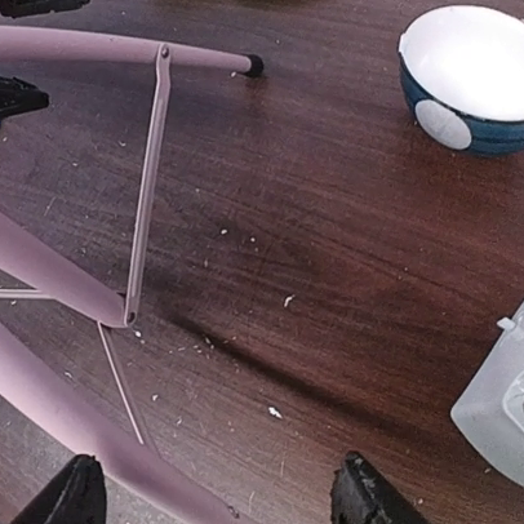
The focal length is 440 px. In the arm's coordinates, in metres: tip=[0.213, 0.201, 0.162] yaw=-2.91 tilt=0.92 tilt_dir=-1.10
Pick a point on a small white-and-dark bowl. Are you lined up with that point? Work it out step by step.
Small white-and-dark bowl: pixel (482, 78)
Spot straight below the gripper: (299, 457)
Gap right in the picture ≈ 0.169 m
Gap up in the picture ≈ 0.231 m
Picture right, in the arm's axes = (cos(yaw), sin(yaw)) = (cos(-2.91), sin(-2.91)) = (-0.973, -0.230)
Picture up, in the arm's axes = (-sin(yaw), cos(yaw)) = (0.230, -0.973)
Move = gap right × picture right + gap up × picture up = 0.169 × (-0.973, -0.230) + 0.231 × (0.230, -0.973) = (-0.111, -0.264) m
Target = tip + move = (0.213, 0.201) + (-0.111, -0.264) = (0.102, -0.063) m
Distance to move = √((-0.111)² + (-0.264)²) = 0.286 m
Lined up (within 0.02 m)? 0.286 ≥ 0.02, so no
